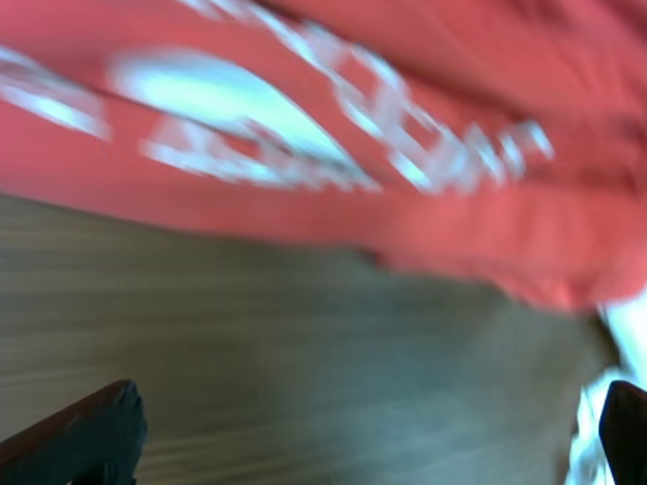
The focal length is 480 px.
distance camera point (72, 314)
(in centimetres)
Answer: Its depth is about 17.2 cm.
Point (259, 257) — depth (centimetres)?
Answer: Depth: 20.2 cm.
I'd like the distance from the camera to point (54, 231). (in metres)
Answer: 0.167 m, roughly.
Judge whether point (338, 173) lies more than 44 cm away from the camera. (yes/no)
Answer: no
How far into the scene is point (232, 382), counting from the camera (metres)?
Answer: I'd estimate 0.201 m.
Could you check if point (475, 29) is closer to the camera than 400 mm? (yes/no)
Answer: yes
